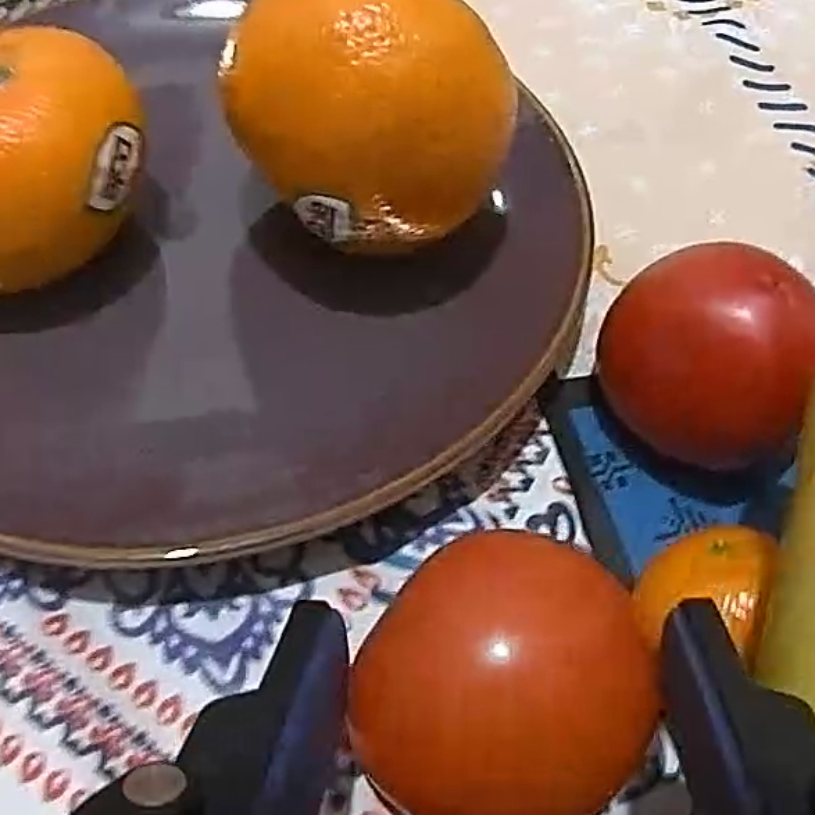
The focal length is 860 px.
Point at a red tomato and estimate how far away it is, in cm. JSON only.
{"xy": [711, 342], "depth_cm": 15.7}
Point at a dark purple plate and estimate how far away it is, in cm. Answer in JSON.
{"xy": [232, 385], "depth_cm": 16.8}
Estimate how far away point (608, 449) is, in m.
0.18
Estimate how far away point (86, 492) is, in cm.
14.0
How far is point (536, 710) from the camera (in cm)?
10.5
